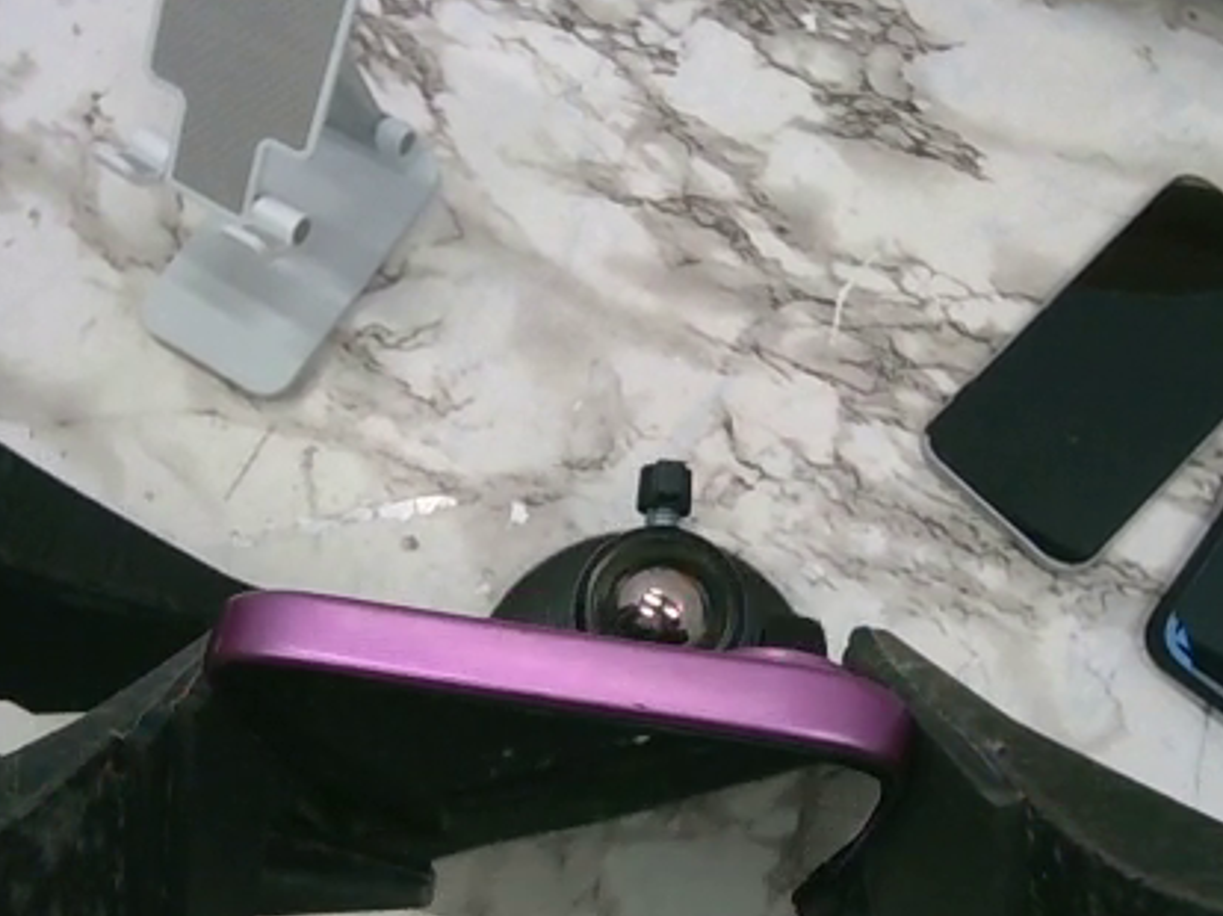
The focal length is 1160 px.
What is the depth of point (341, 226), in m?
0.42
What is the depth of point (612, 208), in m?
0.42
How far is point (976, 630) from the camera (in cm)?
38.0
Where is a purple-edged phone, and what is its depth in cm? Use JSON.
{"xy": [612, 793], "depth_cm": 12.0}
